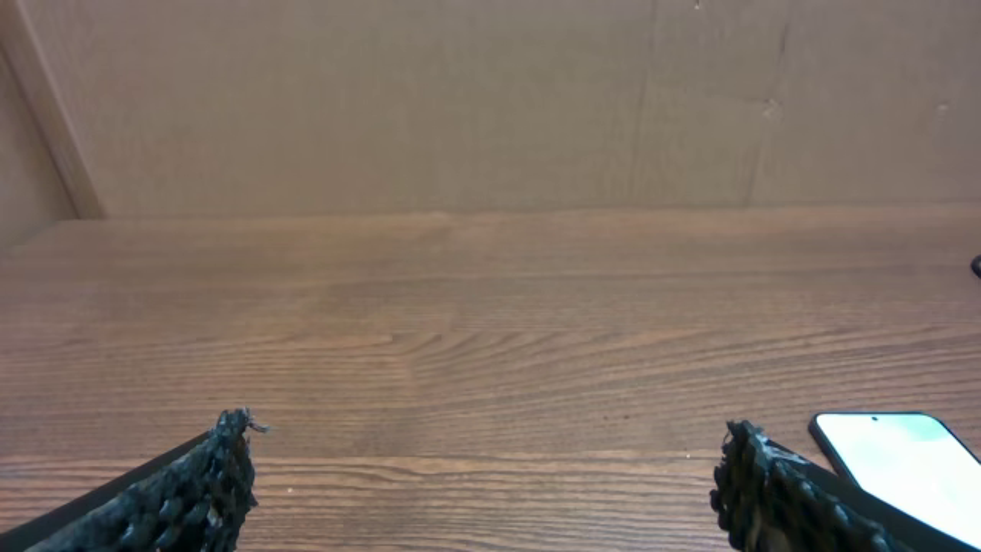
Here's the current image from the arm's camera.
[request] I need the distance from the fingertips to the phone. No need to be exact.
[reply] Straight-line range from the fingertips to the phone: 31 centimetres.
